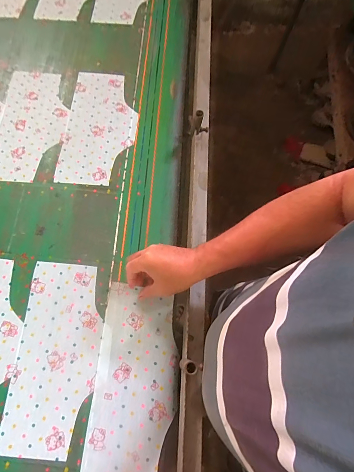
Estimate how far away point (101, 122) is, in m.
0.670
